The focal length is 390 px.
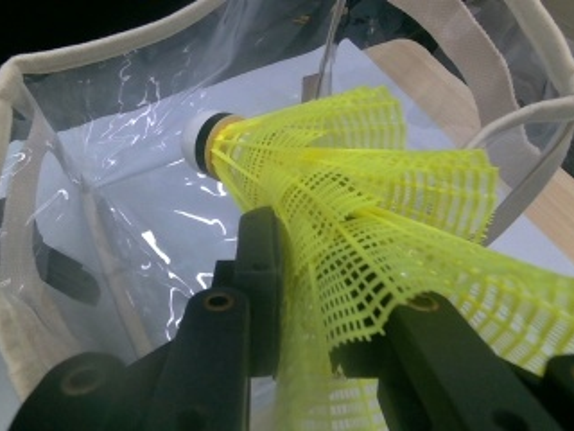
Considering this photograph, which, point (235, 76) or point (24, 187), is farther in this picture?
point (235, 76)

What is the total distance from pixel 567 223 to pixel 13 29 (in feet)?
4.603

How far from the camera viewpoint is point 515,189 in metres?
0.184

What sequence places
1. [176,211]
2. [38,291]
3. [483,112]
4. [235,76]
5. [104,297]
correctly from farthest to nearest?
[235,76]
[176,211]
[104,297]
[483,112]
[38,291]

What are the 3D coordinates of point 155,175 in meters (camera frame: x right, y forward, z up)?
(-0.121, 0.351, 0.037)

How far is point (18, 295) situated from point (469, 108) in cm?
45.8

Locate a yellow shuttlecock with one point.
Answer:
(382, 207)

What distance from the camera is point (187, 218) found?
0.330 m

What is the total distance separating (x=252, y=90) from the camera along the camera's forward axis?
1.372 feet

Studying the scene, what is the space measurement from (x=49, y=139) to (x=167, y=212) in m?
0.139

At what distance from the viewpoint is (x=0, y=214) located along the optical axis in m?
0.152

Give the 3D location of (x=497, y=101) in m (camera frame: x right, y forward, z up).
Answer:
(0.107, 0.204, 0.058)

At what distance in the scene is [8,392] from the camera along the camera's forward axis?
0.250 m

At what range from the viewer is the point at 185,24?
0.563 feet

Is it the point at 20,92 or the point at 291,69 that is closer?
the point at 20,92

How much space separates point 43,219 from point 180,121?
0.155 meters

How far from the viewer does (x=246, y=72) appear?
1.424ft

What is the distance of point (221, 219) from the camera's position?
33.1 cm
